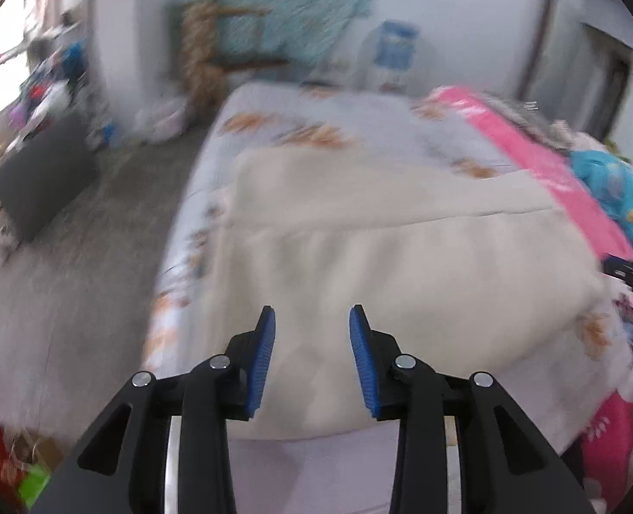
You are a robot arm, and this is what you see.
Distance from camera to the folded cream fabric garment at x=397, y=250: does it exceed 0.09 m?
=> Yes
How far does the camera sit from the point at x=426, y=135?
=> 0.444 m
how far away is the folded cream fabric garment at x=397, y=250 from the wooden chair at x=212, y=48
=> 1.888 m
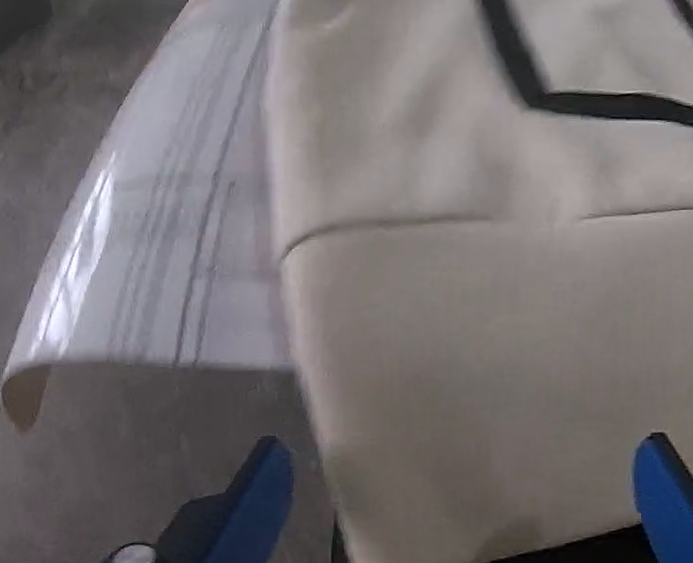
Distance from camera to the point at x=534, y=357: does it exceed 0.3 m?
=> No
How far does the camera sit from the bed at x=157, y=227?
=> 0.168 m
how far away is the bed at x=157, y=227 from the point at x=609, y=15
=> 0.215 m
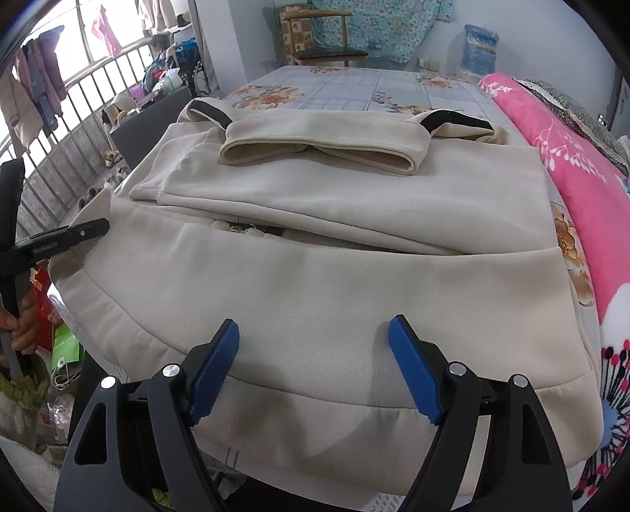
Distance from camera to the point at x=245, y=130: does it exceed 0.1 m?
=> Yes
How far does the camera sit from the floral-sheeted bed at x=347, y=89?
=> 0.363 m
how far away is the point at x=347, y=447 from the floral-sheeted bed at x=347, y=89
=> 0.491 m
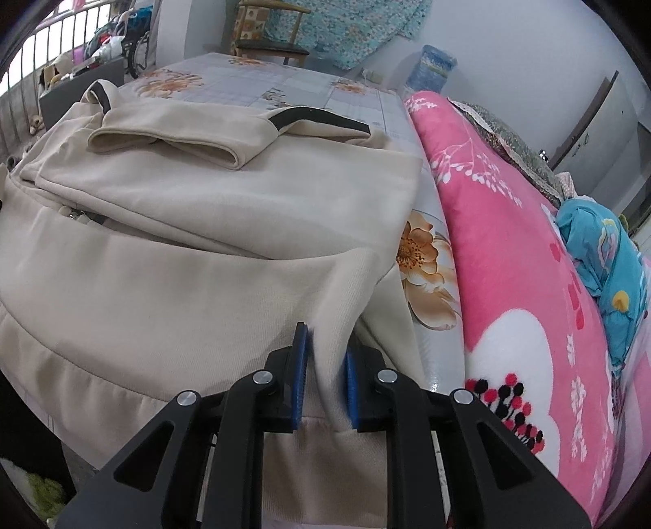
Distance from camera to the point at x=250, y=150: does it exceed 0.4 m?
=> No
How far does the camera sit from the pink blanket at x=508, y=243?
=> 0.216 m
how far away is the point at x=451, y=382 from the pink blanket at x=508, y=243
=> 0.176 m
